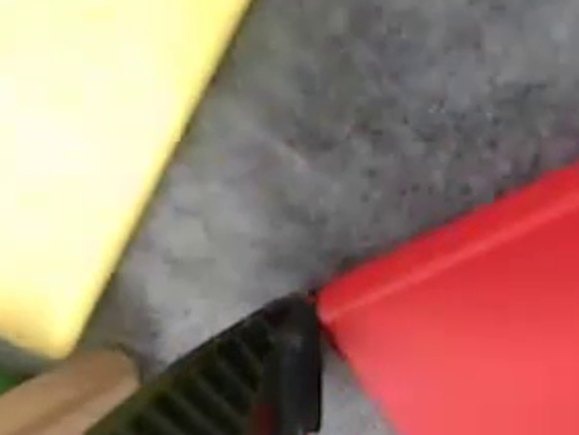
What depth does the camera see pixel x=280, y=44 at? 11.1 cm.
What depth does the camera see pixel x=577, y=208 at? 10.4 cm.
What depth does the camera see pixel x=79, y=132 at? 10.9 cm.
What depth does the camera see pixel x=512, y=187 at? 11.7 cm.
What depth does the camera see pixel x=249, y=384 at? 10.8 cm.
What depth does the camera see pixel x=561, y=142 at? 11.3 cm.
